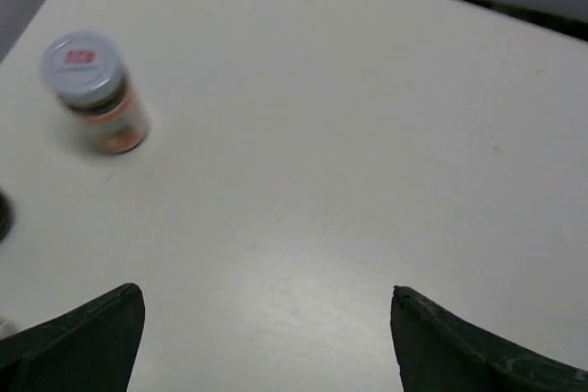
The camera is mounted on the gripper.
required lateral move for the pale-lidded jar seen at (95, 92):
left
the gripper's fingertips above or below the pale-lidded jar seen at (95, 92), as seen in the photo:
below
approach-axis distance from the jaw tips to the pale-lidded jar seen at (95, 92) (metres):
0.227
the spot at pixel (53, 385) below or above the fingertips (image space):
below
